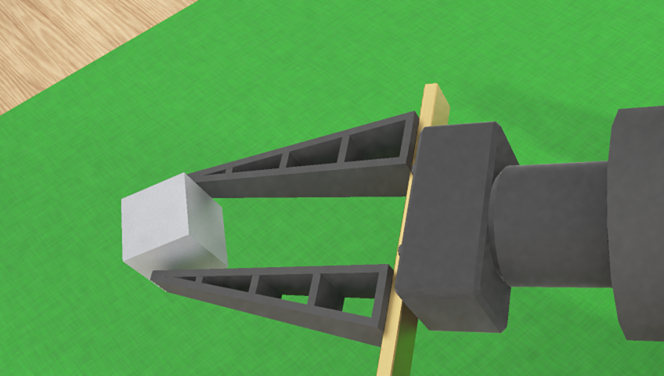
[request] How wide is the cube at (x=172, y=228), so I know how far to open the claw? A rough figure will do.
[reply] 0.05m.
